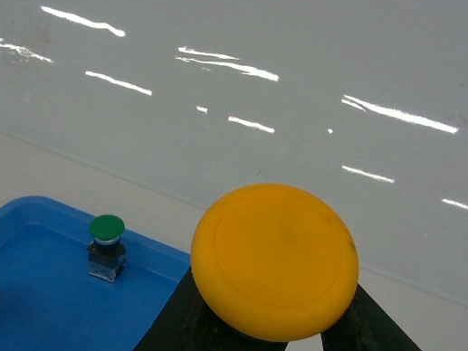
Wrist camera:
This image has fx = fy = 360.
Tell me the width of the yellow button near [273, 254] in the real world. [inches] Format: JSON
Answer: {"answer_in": 1.4}
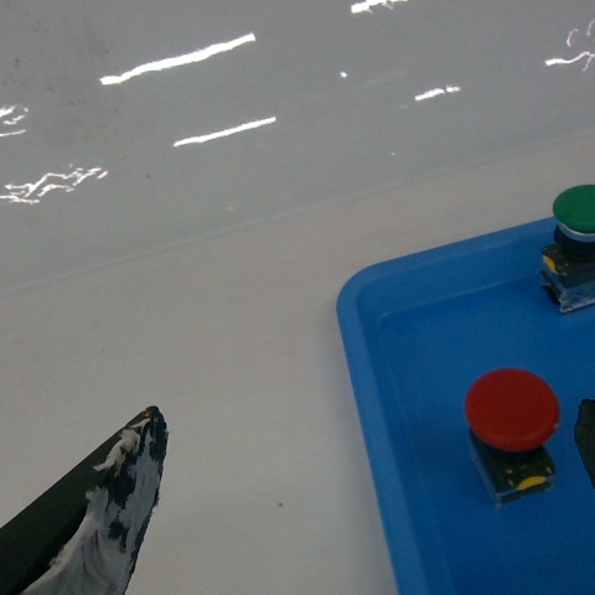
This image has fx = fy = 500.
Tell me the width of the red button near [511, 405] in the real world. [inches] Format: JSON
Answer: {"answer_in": 1.5}
